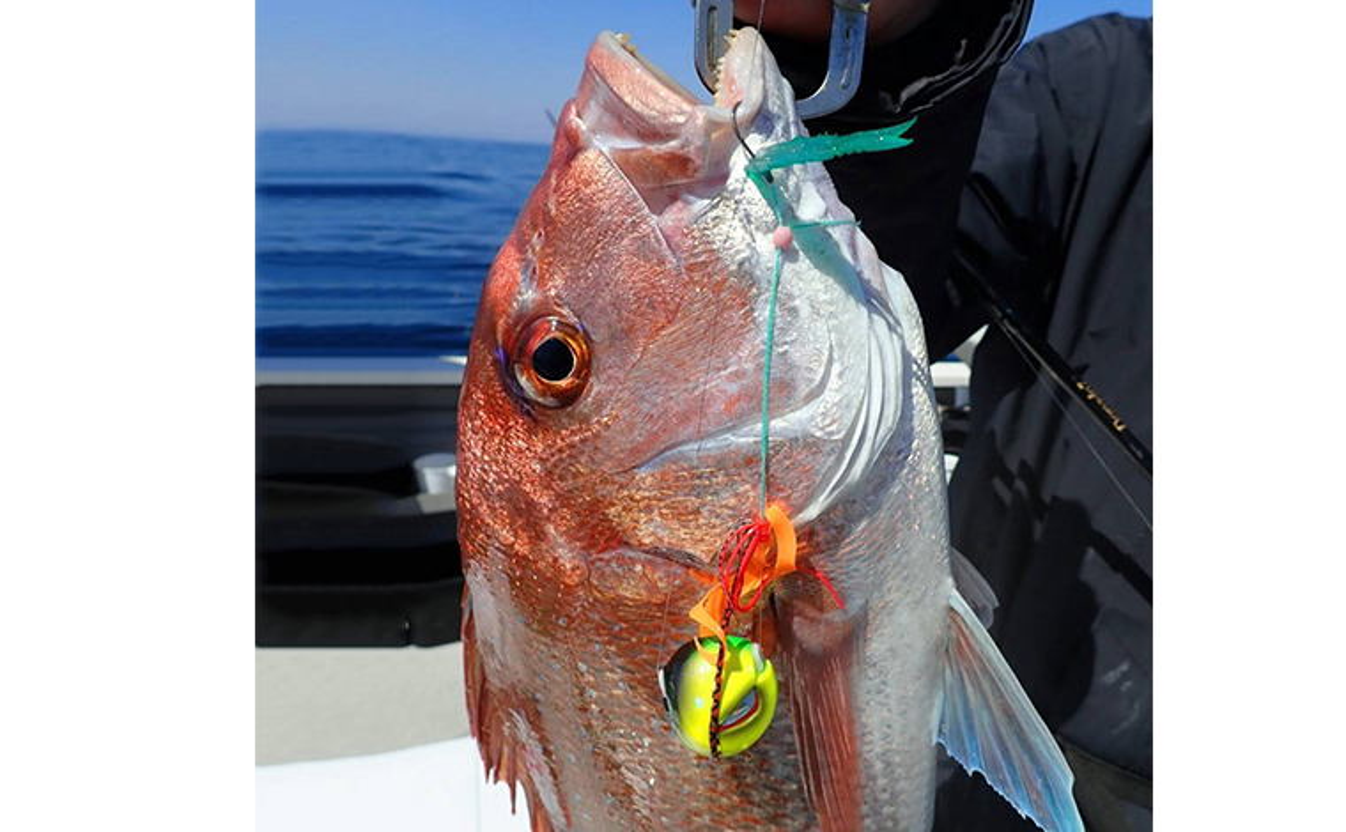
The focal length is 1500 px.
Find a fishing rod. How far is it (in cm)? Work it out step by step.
Pixel: (1056, 367)
Edges: (955, 250), (1153, 480)
Span in pixels = sqrt((1153 - 955)^2 + (480 - 250)^2) = 303 px
True span: about 15.3 cm
Distance from the camera = focal length * true span / span in pixels = 1500 * 15.3 / 303 = 75.7 cm
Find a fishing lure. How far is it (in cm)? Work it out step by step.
Pixel: (755, 542)
Edges: (712, 754), (819, 138)
Span in pixels = sqrt((819 - 712)^2 + (754 - 138)^2) = 625 px
True span: about 19.8 cm
Distance from the camera = focal length * true span / span in pixels = 1500 * 19.8 / 625 = 47.5 cm
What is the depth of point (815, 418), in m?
0.505
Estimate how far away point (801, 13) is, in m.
0.595
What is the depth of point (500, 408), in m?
0.518
